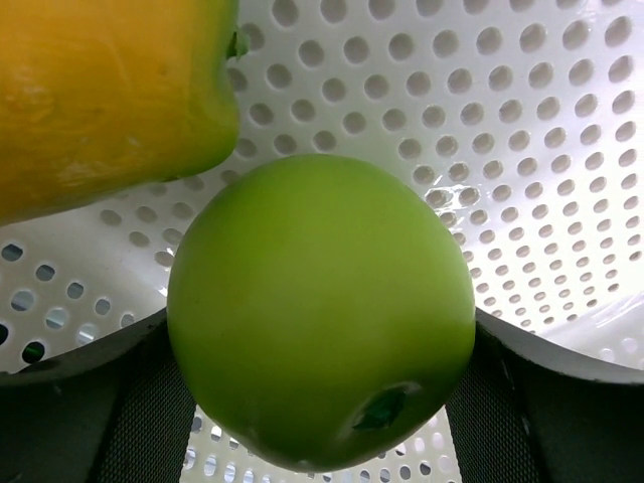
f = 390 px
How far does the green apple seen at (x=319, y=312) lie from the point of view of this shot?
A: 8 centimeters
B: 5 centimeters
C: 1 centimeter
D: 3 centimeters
A
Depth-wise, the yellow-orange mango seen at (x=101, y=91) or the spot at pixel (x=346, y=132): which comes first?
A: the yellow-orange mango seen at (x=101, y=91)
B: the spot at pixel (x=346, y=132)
A
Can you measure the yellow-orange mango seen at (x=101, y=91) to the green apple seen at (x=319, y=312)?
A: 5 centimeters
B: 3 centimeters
A
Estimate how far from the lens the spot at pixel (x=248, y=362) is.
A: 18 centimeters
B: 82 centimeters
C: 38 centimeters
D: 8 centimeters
D
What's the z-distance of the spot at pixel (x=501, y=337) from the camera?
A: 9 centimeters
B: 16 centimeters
A
